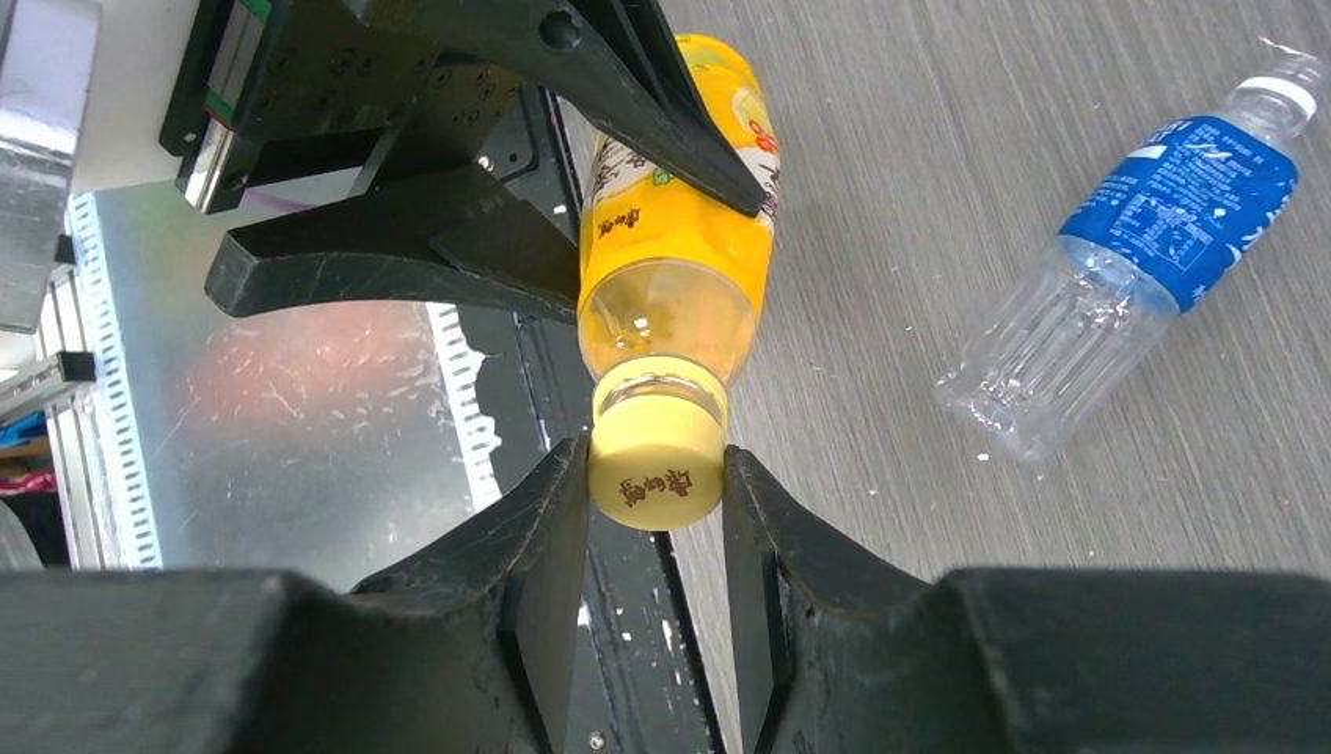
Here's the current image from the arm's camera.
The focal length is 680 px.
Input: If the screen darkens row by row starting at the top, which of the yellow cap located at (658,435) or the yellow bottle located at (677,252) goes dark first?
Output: The yellow bottle
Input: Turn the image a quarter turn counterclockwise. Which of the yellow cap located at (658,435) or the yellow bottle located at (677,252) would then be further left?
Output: The yellow bottle
